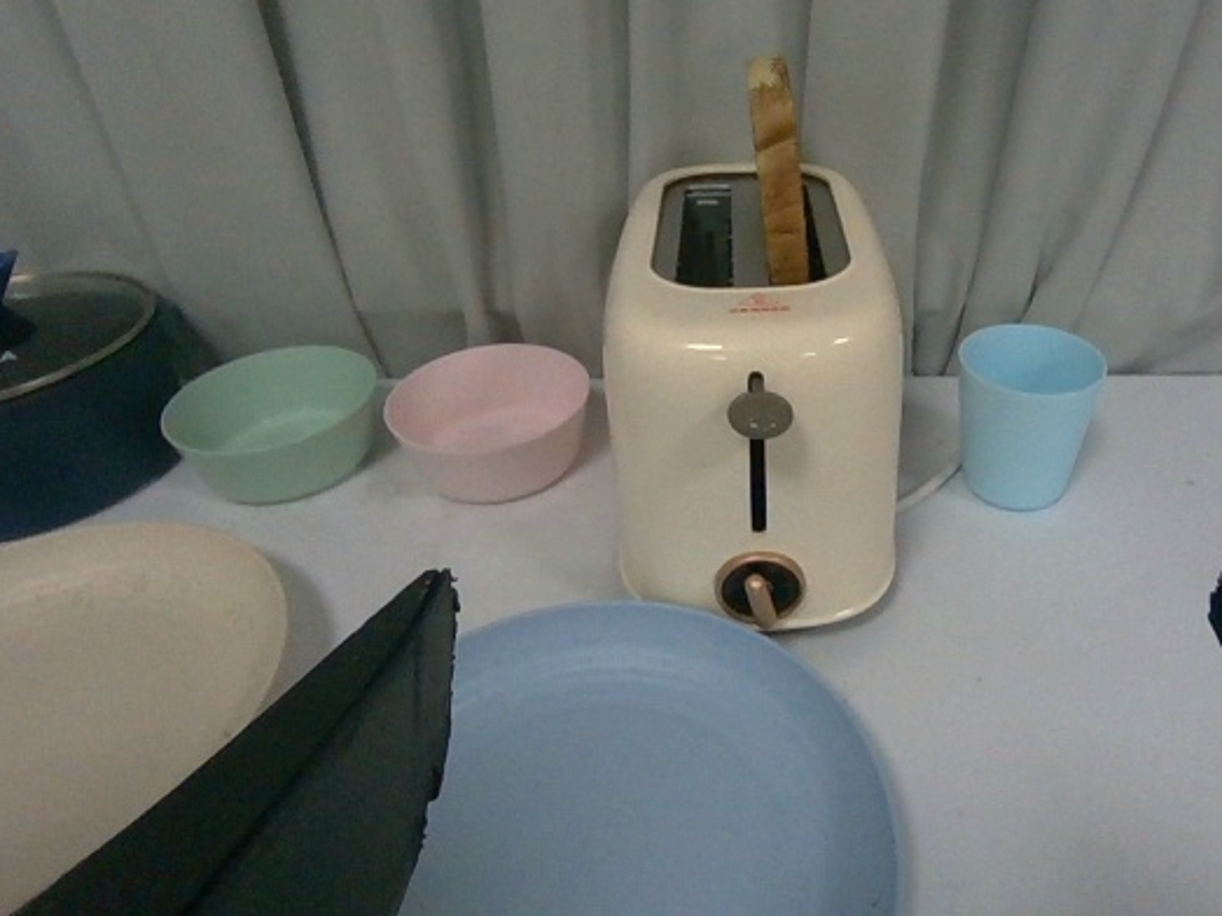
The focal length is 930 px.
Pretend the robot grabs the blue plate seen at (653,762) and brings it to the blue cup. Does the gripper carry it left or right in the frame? Right
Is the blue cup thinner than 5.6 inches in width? Yes
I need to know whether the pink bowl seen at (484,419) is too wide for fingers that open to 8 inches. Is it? No
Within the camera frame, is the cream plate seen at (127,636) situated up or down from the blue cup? Down
